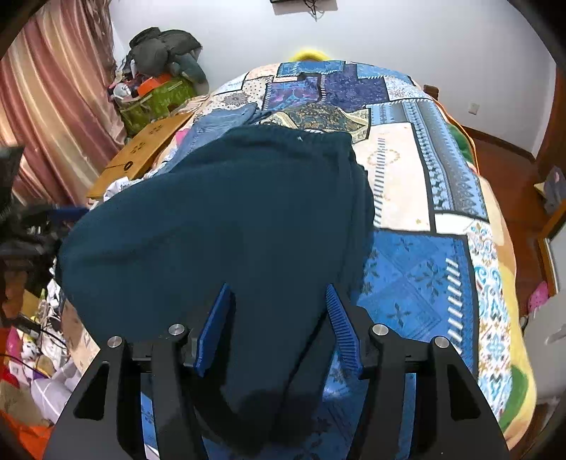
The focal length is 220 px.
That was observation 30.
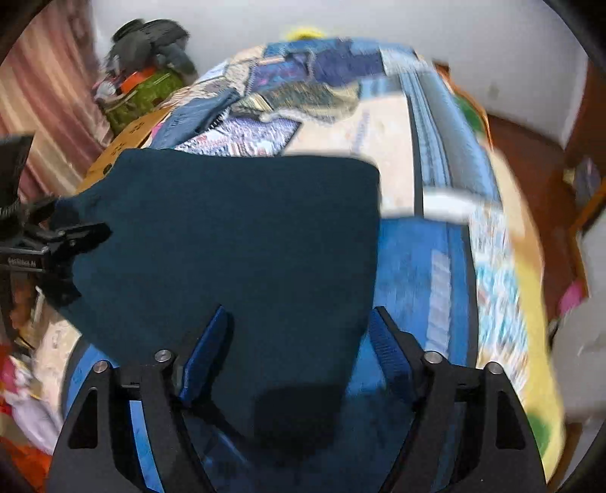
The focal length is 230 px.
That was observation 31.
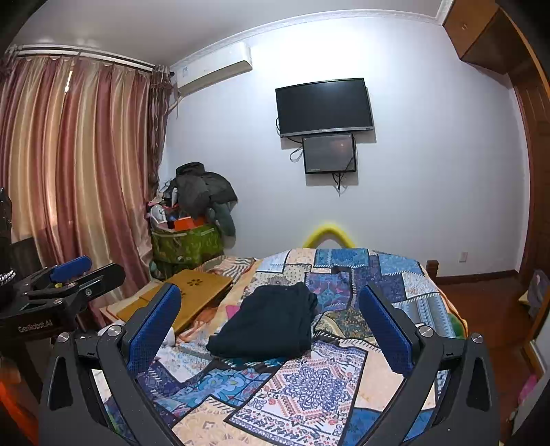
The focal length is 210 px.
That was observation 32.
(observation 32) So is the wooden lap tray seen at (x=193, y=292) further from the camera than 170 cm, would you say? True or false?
false
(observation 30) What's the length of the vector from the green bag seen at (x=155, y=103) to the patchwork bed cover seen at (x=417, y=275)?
179.4 cm
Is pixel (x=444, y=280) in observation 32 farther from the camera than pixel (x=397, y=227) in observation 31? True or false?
true
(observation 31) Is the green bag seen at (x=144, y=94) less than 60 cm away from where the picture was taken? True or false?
false
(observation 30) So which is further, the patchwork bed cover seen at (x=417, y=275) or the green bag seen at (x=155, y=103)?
the green bag
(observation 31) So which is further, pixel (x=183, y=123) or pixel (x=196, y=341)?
pixel (x=183, y=123)
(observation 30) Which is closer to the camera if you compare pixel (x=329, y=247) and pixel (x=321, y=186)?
pixel (x=329, y=247)
